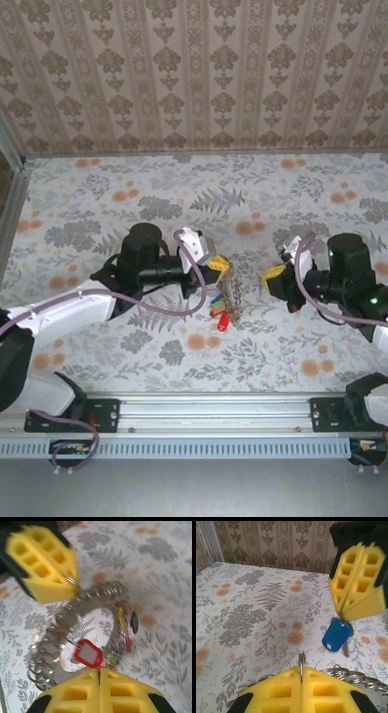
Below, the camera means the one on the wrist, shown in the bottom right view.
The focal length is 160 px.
Question: How much do the fingers need to go left or right to get in line with the blue tag near column 336, row 635? Report lengths in mm. Tell me briefly.
Answer: Approximately 34 mm right.

Question: How far ahead of the fingertips, along the gripper's axis, is the blue tag near column 336, row 635? Report lengths in mm. Tell me briefly.
Answer: Close to 56 mm.

